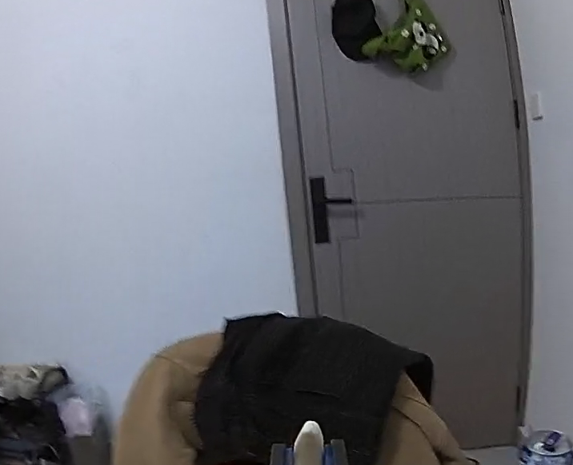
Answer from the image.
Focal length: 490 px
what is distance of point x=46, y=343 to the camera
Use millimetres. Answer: 1937 millimetres
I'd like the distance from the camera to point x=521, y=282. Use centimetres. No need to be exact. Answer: 170 centimetres
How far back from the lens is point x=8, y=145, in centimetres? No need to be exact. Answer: 186 centimetres
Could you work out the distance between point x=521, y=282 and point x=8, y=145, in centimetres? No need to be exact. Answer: 216 centimetres
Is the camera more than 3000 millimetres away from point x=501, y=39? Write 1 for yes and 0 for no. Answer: 0
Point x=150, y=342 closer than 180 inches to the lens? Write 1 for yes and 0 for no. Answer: 1
